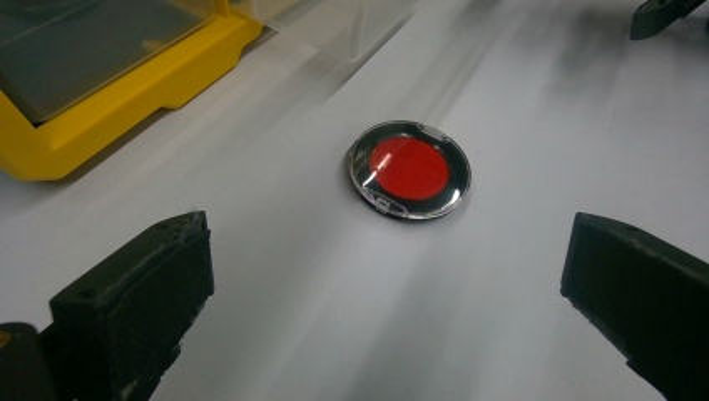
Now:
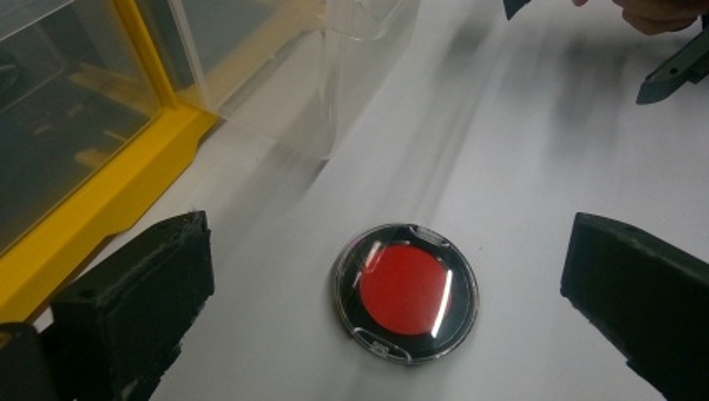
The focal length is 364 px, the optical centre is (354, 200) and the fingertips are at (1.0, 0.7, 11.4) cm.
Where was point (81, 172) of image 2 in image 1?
[144, 52]
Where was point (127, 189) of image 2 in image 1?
[181, 70]
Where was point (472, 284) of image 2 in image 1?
[467, 169]
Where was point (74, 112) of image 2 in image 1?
[143, 10]
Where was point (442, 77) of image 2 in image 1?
[458, 27]
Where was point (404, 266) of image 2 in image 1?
[410, 151]
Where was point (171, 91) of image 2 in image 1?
[226, 3]
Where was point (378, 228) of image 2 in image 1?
[391, 122]
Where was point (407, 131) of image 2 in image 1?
[423, 61]
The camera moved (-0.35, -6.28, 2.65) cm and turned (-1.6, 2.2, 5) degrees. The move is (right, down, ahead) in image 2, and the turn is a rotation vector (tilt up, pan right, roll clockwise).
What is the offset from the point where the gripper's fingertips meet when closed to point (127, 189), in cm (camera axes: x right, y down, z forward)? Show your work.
Same point in image 1: (181, 70)
Lens distortion: small
Corrected for the turn = (181, 70) rotated by (1.6, -2.2, -5) degrees = (150, 72)
Disparity in y = 72 − 189 = -117 px
Pixels from centre = 72 − 200 = -128 px
Depth = (focal length × move down − pixels from centre × move ahead) / disparity = (364 × (-6.28) − (-128) × 2.65) / (-117) = (-2285.92 − (-339.2)) / (-117) = -1946.72 / (-117) = 16.6 cm
Right of the camera = (x − centre x) × depth / focal length = (127 − 354) × 16.6 / 364 = -10.4 cm
Down from the camera = (y − centre y) × depth / focal length = (189 − 200) × 16.6 / 364 = -0.5 cm
Offset = (right, down, depth) − fingertips = (-10.4, -0.5, 16.6) − (1.0, 0.7, 11.4) = (-11.4, -1.2, 5.2) cm
Would closing now pinch that exact spot? no
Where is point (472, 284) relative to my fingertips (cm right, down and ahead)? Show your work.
Same point in image 1: (467, 169)
Lens distortion: small
Corrected for the turn = (467, 169) rotated by (1.6, -2.2, -5) degrees = (449, 150)
Disparity in y = 150 − 284 = -134 px
Pixels from centre = 150 − 200 = -50 px
Depth = (focal length × move down − pixels from centre × move ahead) / disparity = (364 × (-6.28) − (-50) × 2.65) / (-134) = (-2285.92 − (-132.5)) / (-134) = -2153.42 / (-134) = 16.1 cm
Right of the camera = (x − centre x) × depth / focal length = (472 − 354) × 16.1 / 364 = 5.2 cm
Down from the camera = (y − centre y) × depth / focal length = (284 − 200) × 16.1 / 364 = 3.7 cm
Offset = (right, down, depth) − fingertips = (5.2, 3.7, 16.1) − (1.0, 0.7, 11.4) = (4.2, 3.0, 4.7) cm
Would closing now pinch that exact spot? no
